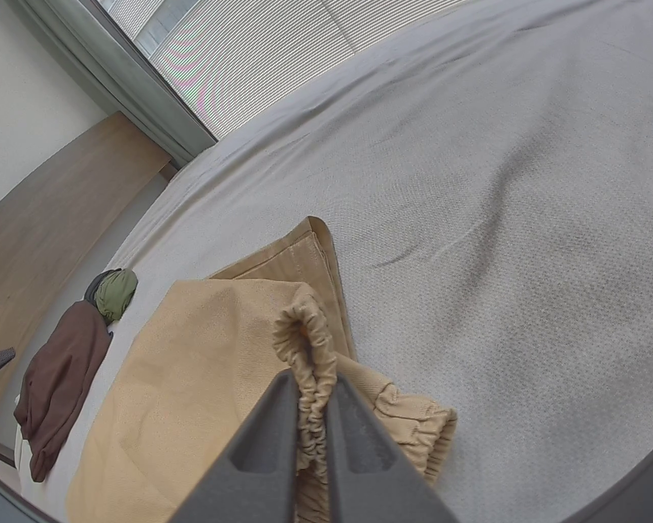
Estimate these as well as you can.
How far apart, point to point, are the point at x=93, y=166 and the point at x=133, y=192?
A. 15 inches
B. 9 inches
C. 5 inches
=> B
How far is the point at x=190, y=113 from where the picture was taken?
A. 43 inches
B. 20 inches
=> A
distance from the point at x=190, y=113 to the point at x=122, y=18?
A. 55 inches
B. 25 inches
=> B
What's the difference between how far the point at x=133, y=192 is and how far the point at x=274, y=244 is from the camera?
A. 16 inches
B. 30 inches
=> B
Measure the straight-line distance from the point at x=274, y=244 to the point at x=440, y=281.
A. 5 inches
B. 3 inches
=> A
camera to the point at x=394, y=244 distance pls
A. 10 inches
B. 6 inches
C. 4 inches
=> B
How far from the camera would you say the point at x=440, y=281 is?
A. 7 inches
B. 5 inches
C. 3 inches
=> B
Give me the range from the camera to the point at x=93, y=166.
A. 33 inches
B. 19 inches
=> A
